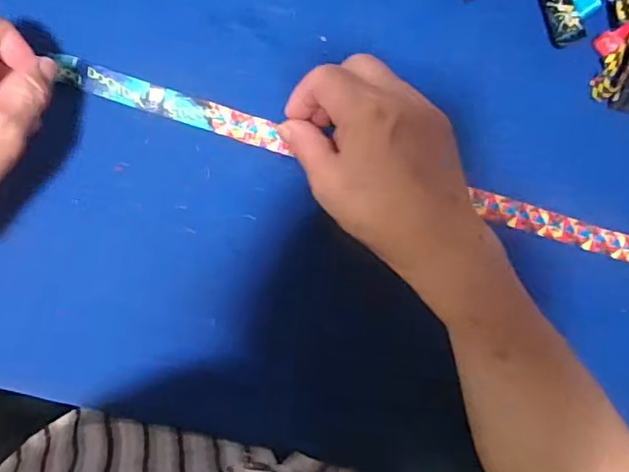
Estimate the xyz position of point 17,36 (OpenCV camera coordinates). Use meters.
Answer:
(-0.171, -0.114, 0.304)

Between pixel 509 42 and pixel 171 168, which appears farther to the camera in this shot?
pixel 509 42

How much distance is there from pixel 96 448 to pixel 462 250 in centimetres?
26.5

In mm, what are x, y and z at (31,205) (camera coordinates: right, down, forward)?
(-189, -20, 358)

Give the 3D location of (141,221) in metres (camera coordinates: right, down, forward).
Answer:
(-0.119, -0.010, 0.375)

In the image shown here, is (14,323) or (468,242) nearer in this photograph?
(468,242)

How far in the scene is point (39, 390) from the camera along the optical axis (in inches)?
14.13

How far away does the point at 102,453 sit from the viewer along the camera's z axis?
35.9cm

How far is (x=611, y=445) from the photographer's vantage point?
33.1 cm

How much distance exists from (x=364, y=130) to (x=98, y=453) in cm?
26.7

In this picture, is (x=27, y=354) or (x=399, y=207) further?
(x=27, y=354)

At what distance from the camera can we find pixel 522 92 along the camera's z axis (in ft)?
1.542

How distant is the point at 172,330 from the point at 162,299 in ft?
0.074

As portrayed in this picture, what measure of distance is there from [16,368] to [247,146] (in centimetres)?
21.4

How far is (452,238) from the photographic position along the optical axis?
0.957 feet

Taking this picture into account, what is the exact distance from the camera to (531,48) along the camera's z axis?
454 millimetres

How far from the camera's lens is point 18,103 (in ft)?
0.949

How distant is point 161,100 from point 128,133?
0.107ft

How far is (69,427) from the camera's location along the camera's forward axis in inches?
15.02

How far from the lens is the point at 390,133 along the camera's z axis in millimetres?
300

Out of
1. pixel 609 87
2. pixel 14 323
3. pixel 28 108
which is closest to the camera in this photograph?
pixel 28 108

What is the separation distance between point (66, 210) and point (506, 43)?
355mm

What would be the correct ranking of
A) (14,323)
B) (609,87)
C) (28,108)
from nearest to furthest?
1. (28,108)
2. (14,323)
3. (609,87)
